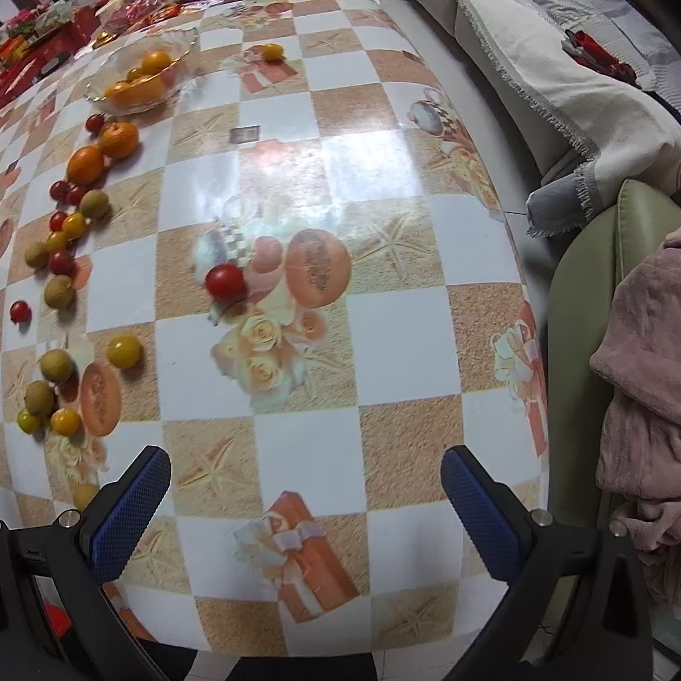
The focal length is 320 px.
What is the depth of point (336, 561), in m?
0.175
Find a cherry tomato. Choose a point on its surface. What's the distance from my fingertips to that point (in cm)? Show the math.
Where the fingertips would meet: pixel (307, 446), depth ≈ 12.9 cm
Cherry tomato: pixel (223, 282), depth ≈ 18.2 cm
Ahead = object depth - fingertip depth = 18.2 - 12.9 = 5.3 cm
Right of the fingertips ≈ -4.9 cm
Down from the fingertips ≈ -8.1 cm
Straight-line distance = sqrt(ahead^2 + right^2 + down^2) = sqrt(5.3^2 + (-4.9)^2 + (-8.1)^2) = 10.8 cm
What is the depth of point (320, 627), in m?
0.168
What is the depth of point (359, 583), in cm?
17.2
